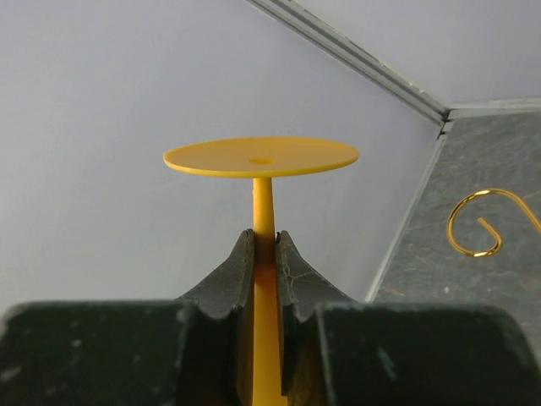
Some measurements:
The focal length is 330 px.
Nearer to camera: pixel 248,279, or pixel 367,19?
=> Pixel 248,279
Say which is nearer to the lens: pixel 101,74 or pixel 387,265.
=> Pixel 101,74
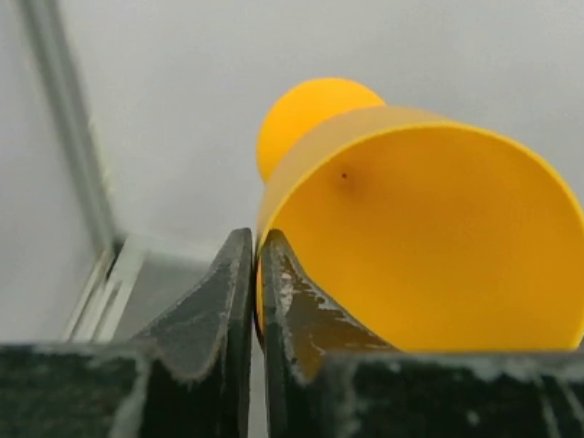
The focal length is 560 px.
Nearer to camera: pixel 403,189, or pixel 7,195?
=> Pixel 403,189
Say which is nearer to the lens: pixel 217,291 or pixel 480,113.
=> Pixel 217,291
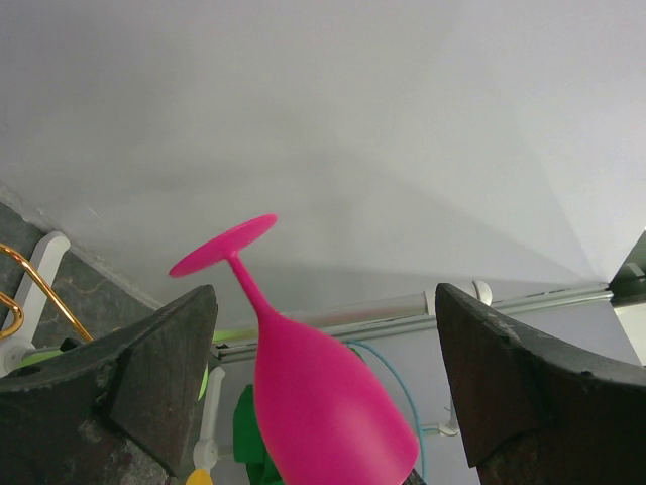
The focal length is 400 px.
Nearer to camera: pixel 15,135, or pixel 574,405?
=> Pixel 574,405
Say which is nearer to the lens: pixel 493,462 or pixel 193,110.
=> Pixel 493,462
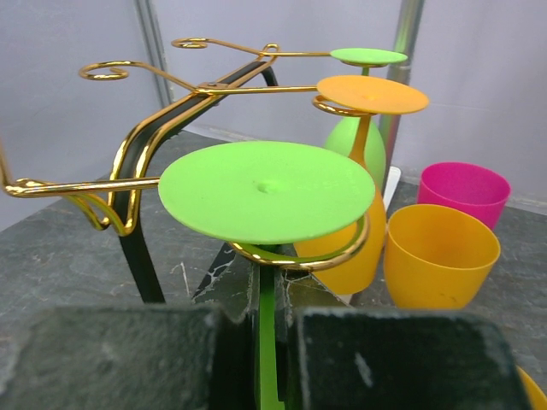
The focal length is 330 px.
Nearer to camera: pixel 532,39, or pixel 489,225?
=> Pixel 489,225
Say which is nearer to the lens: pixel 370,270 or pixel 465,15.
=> Pixel 370,270
